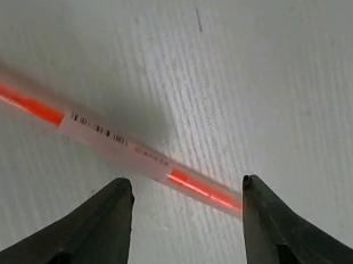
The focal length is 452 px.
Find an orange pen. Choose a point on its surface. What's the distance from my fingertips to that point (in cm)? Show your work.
Where the fingertips would meet: at (187, 186), depth ≈ 14.9 cm
Orange pen: at (82, 125), depth ≈ 17.7 cm
Ahead = object depth − fingertip depth = 17.7 − 14.9 = 2.8 cm
Right of the fingertips ≈ -4.2 cm
Down from the fingertips ≈ -2.0 cm
Total distance = √(ahead² + right² + down²) = √(2.8² + (-4.2)² + (-2.0)²) = 5.4 cm
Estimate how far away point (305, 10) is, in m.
0.197
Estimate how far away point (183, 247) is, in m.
0.204
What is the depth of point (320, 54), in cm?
20.4
